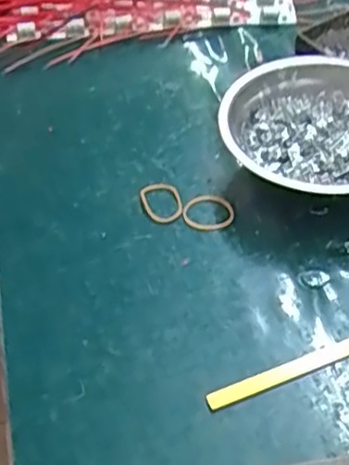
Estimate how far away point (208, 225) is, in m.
0.406
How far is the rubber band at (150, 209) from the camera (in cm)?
41.2
